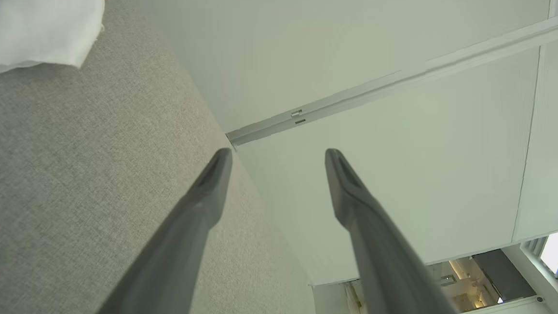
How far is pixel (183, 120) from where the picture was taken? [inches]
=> 12.5 inches.
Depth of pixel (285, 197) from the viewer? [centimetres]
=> 95.7 centimetres.
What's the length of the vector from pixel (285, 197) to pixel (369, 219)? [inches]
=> 35.1 inches.
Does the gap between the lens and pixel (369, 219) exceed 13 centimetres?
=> No.
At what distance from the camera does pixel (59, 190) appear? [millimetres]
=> 152 millimetres.
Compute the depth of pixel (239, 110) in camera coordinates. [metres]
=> 0.738 metres.
